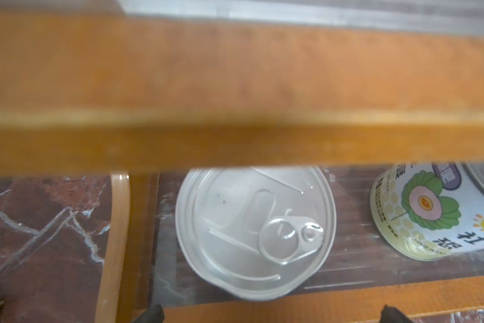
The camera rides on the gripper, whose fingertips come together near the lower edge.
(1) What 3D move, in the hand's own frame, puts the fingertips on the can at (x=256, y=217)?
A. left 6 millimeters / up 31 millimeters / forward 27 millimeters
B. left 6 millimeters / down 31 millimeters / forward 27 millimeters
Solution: A. left 6 millimeters / up 31 millimeters / forward 27 millimeters
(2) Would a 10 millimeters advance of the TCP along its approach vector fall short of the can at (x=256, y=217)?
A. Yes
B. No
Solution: A. Yes
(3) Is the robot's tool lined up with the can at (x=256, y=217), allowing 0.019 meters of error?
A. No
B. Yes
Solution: A. No
